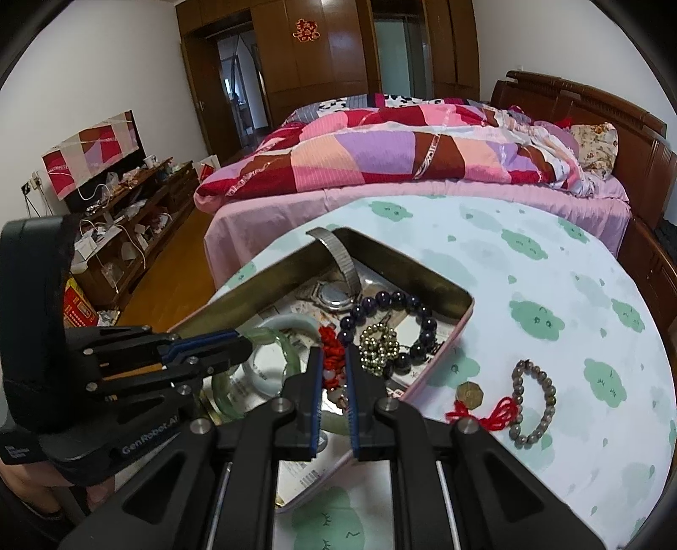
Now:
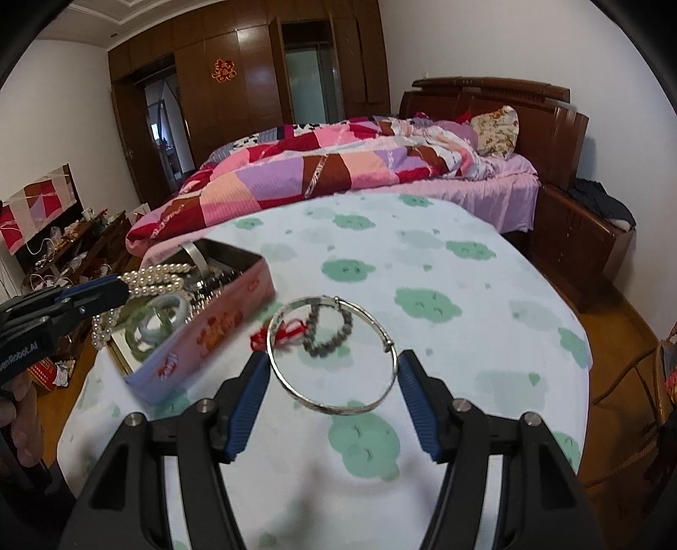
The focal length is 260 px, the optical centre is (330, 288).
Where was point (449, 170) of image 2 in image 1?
[556, 180]
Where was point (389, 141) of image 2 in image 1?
[498, 132]
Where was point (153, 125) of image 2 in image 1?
[226, 79]
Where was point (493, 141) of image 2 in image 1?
[594, 156]
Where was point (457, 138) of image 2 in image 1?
[563, 146]
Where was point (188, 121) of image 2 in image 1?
[264, 78]
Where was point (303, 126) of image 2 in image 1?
[394, 97]
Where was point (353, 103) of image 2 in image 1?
[443, 82]
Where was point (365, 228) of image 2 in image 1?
[539, 258]
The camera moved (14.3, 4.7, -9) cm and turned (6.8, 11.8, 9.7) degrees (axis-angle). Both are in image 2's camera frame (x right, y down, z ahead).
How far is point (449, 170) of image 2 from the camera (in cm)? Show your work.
Match in image 1: (556, 180)
Lens distortion: too large to triangulate
Estimated depth ≈ 97.7 cm
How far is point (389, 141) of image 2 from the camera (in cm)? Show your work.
Match in image 1: (498, 132)
Lens distortion: too large to triangulate
Estimated depth ≈ 110.5 cm
